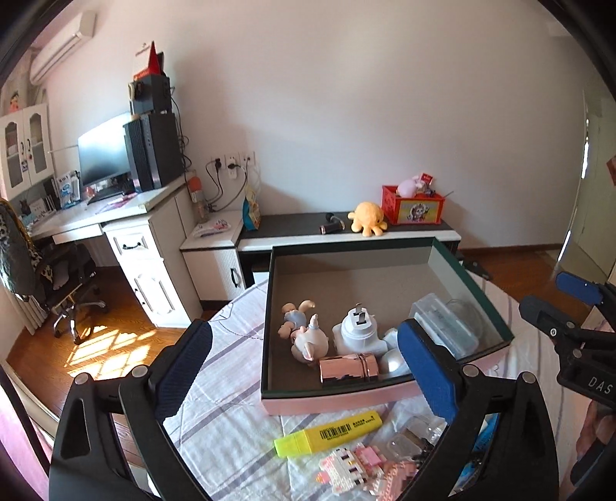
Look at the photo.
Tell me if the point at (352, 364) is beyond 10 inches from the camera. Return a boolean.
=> false
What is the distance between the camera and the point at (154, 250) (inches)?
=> Looks like 34.3 inches.
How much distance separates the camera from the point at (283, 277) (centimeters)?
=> The camera is 37.1 centimeters from the point at (283, 277).
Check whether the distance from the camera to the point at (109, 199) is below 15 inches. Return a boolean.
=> false
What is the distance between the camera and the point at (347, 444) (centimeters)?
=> Roughly 16.5 centimeters.
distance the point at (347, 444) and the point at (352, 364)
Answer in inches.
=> 3.2 inches
